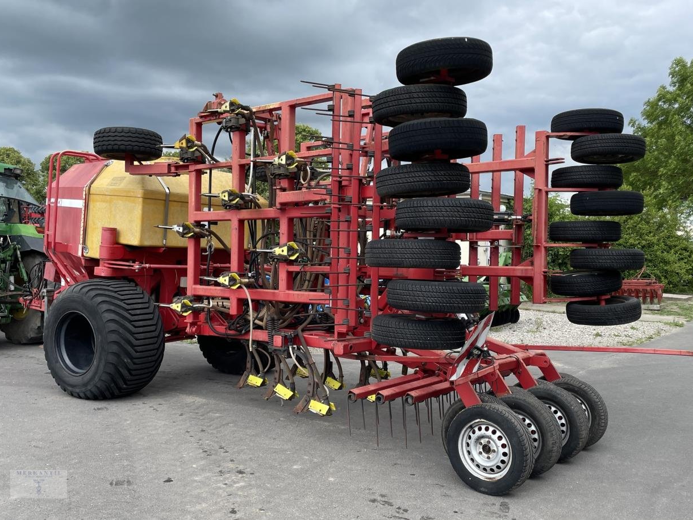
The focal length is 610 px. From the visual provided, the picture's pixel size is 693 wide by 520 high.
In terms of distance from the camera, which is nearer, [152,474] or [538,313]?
[152,474]

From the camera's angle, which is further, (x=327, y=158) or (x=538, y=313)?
(x=538, y=313)

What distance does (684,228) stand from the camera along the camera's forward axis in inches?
946

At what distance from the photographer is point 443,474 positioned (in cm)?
423

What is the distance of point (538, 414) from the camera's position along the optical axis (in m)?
4.16

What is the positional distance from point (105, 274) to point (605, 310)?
186 inches

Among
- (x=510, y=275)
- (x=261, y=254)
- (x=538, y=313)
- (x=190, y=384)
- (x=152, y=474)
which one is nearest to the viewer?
(x=152, y=474)

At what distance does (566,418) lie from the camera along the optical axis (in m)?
4.49

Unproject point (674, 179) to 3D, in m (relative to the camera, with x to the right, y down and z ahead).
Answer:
(15.57, -3.80, 29.01)

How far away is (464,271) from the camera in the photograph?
16.5ft

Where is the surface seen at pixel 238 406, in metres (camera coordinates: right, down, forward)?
(-1.04, 1.41, 5.93)

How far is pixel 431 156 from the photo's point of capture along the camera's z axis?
425 cm

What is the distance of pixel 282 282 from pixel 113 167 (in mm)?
2646

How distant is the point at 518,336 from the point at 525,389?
678 cm

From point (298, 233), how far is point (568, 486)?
10.2 feet

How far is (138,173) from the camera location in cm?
635

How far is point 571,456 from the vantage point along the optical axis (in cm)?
446

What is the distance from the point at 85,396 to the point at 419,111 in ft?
13.6

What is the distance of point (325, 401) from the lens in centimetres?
488

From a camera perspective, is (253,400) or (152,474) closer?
(152,474)

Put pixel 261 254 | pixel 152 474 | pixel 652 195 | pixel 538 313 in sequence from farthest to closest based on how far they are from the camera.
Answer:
pixel 652 195 → pixel 538 313 → pixel 261 254 → pixel 152 474

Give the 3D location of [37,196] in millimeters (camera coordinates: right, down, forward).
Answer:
(-13494, -2757, 26986)

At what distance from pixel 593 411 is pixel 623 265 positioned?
1.16m
